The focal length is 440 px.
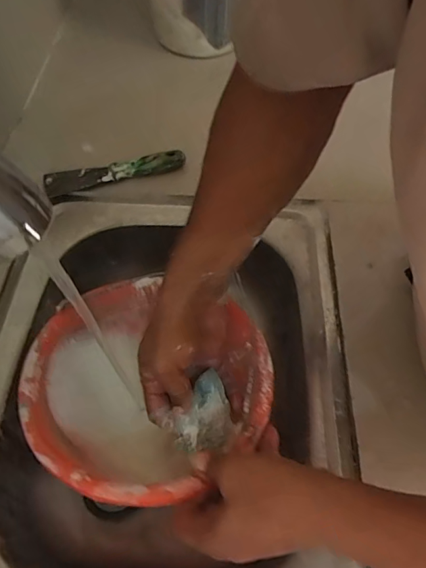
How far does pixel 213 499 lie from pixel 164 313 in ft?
0.538

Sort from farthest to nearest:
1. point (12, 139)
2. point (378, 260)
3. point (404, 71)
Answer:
point (12, 139)
point (378, 260)
point (404, 71)

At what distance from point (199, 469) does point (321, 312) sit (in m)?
0.242

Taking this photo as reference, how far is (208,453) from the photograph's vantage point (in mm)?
373

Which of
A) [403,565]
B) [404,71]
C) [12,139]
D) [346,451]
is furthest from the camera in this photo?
[12,139]

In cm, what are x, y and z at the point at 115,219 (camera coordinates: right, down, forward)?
(-13.4, -8.9, 60.5)

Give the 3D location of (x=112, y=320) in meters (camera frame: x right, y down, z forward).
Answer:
(-0.120, 0.044, 0.530)

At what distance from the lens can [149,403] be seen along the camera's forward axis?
1.448 feet

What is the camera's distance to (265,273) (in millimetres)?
580

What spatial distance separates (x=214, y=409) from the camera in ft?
1.422

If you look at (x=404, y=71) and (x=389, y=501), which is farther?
(x=389, y=501)

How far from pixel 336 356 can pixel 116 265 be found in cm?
34.2

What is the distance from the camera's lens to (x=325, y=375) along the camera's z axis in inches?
18.93

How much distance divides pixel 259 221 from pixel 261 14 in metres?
0.182

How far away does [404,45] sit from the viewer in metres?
0.212

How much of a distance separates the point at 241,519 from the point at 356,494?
0.079m

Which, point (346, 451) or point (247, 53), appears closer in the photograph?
point (247, 53)

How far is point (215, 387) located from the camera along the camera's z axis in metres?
0.447

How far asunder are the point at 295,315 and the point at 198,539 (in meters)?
0.302

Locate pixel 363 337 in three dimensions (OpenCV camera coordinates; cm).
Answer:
(16.7, 5.9, 49.0)

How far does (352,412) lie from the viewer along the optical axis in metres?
0.443

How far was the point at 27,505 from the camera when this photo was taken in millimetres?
478

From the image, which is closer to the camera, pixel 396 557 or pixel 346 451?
pixel 396 557
